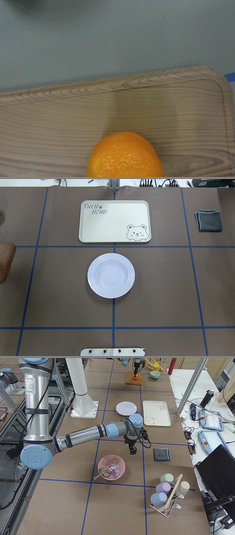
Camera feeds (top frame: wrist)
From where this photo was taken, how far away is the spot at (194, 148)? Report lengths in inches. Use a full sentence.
In this image, the depth of the spot at (194, 148) is roughly 7 inches.
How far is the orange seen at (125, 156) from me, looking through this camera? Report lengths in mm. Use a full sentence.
The range from the camera to the orange seen at (125, 156) is 141 millimetres.
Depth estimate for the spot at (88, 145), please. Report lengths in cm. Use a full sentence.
From the lens, the spot at (88, 145) is about 19 centimetres away.
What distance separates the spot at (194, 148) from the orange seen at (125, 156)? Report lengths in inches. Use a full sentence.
The actual distance between the spot at (194, 148) and the orange seen at (125, 156) is close to 4 inches.
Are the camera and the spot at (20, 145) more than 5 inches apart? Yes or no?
Yes.
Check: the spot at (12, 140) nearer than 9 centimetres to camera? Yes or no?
No.
